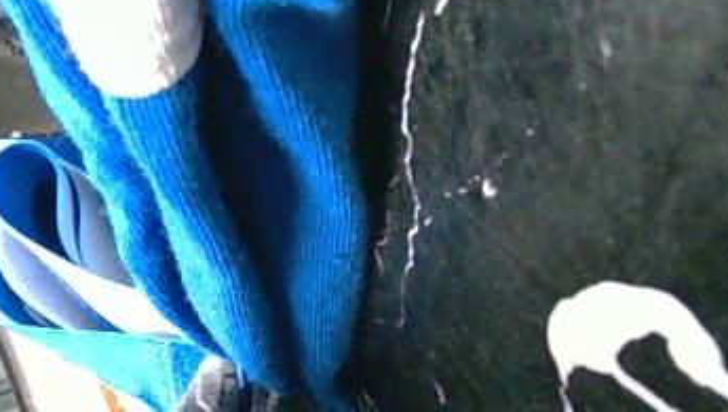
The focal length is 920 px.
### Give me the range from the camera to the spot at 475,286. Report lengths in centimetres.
~8.5 cm.

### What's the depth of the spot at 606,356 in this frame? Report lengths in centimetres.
~6.9 cm.

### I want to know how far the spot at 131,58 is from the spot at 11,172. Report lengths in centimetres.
~8.1 cm.

